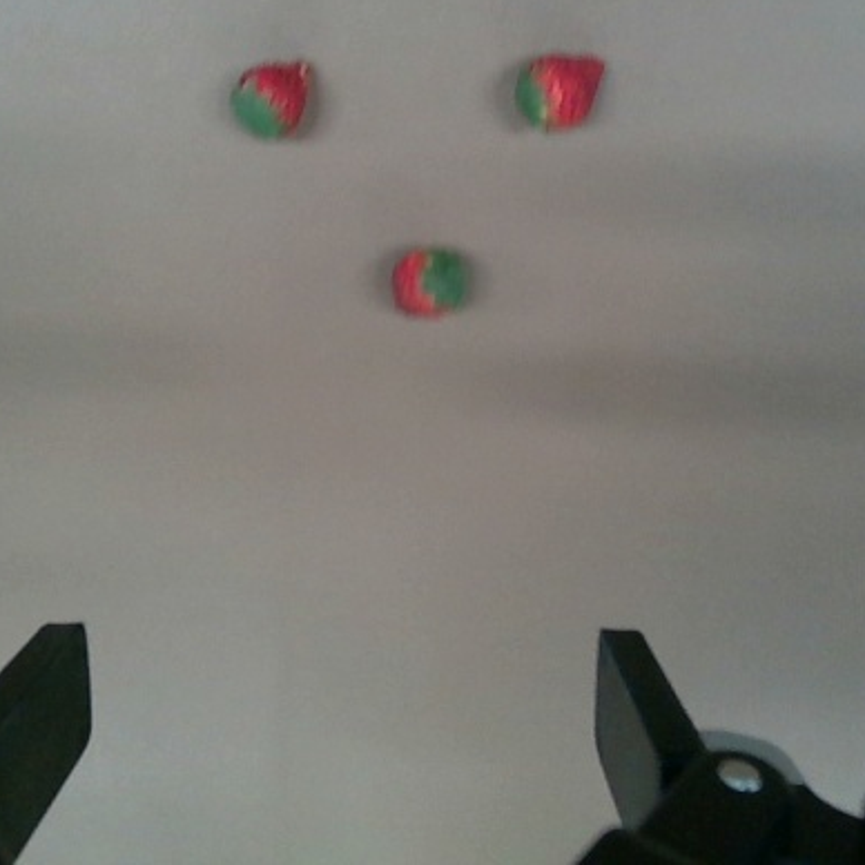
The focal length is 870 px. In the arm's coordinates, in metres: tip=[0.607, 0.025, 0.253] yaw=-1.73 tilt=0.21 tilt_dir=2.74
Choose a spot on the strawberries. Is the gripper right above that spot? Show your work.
Strawberries: at (429, 282)
Spot straight below the gripper: (405, 301)
Offset right in the picture ≈ 0.011 m
Offset up in the picture ≈ 0.010 m
Picture right, in the arm's axes = (cos(yaw), sin(yaw)) = (cos(-1.73), sin(-1.73)) = (-0.159, -0.987)
Picture up, in the arm's axes = (-sin(yaw), cos(yaw)) = (0.987, -0.159)
Move = offset right × picture right + offset up × picture up = 0.011 × (-0.159, -0.987) + 0.010 × (0.987, -0.159) = (0.008, -0.012) m
New position = tip + move = (0.607, 0.025) + (0.008, -0.012) = (0.615, 0.013) m
Length of the move = √(0.008² + (-0.012)²) = 0.014 m
Lined up (within 0.02 m)? 0.014 < 0.02, so yes
